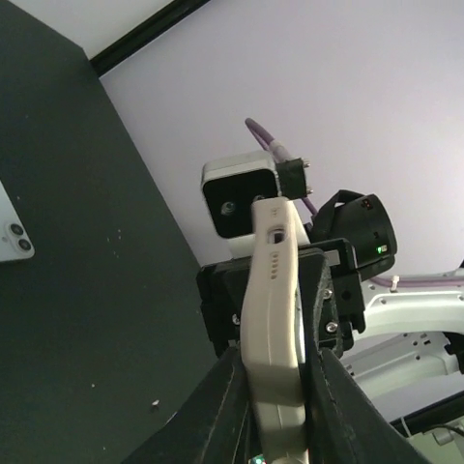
The lateral and vertical move bringing the gripper in line with the phone located at (x=276, y=319) is 0.0 centimeters left and 2.1 centimeters up.
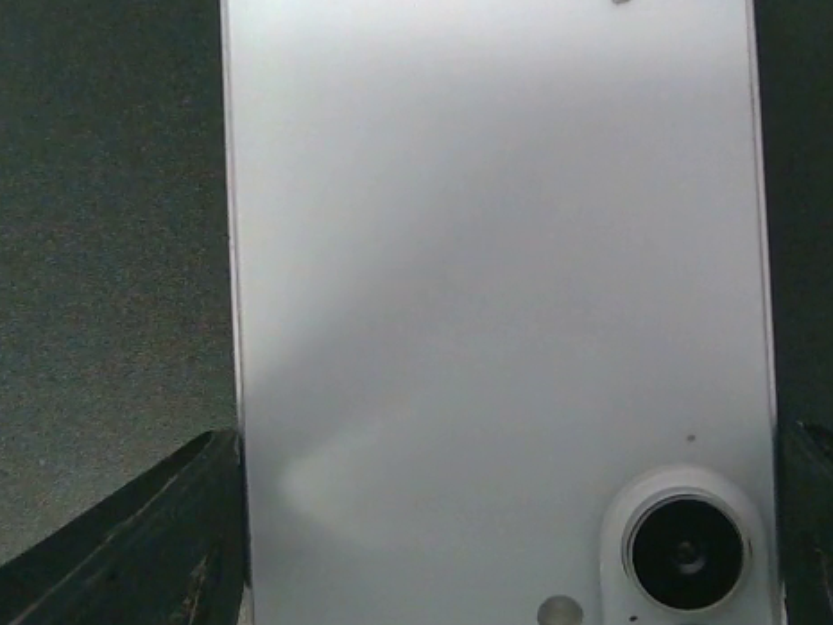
The lateral and vertical move bringing the gripper in line with the white phone located at (x=488, y=151) is 0.3 centimeters left and 3.9 centimeters up.
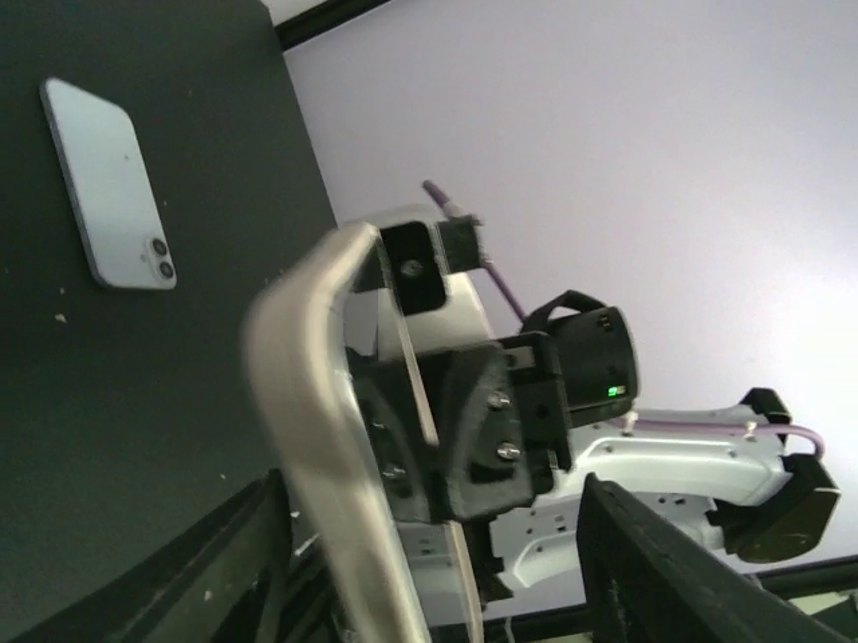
The lateral and vertical move bringing the gripper in line with the phone located at (x=109, y=184) is 23.0 centimeters left and 0.3 centimeters up.
